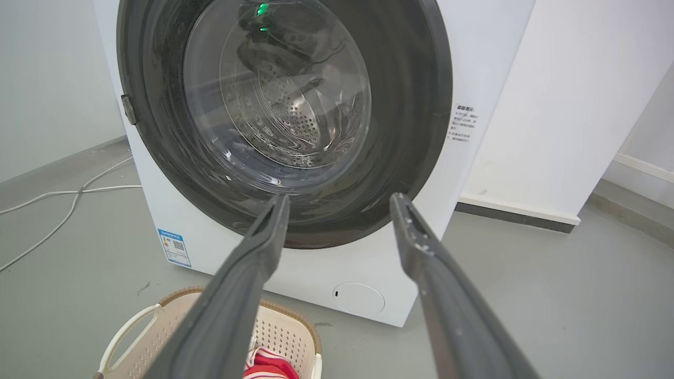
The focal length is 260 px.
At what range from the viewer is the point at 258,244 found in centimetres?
8.7

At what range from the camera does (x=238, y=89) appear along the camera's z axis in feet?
1.422

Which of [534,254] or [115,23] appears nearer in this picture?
[115,23]

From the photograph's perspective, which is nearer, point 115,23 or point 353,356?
point 115,23

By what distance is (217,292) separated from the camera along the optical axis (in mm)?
70

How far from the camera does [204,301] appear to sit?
0.067 m

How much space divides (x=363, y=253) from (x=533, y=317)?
552 millimetres

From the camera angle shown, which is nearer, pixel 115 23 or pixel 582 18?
pixel 115 23

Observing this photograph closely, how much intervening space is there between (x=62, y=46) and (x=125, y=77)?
0.913 m

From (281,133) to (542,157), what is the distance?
912mm

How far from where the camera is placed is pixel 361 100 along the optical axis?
0.372 meters

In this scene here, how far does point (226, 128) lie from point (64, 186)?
3.329ft

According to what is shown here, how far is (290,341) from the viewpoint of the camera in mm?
489

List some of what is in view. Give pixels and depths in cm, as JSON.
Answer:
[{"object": "white wall", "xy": [552, 105], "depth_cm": 78.9}, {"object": "basket", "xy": [287, 328], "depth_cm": 48.2}]

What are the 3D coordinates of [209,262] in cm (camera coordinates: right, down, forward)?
(-30.8, 18.7, 63.3)

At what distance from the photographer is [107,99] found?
109.9 cm

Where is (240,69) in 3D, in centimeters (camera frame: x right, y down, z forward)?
(-15.2, -18.9, 41.4)

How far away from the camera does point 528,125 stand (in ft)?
2.747
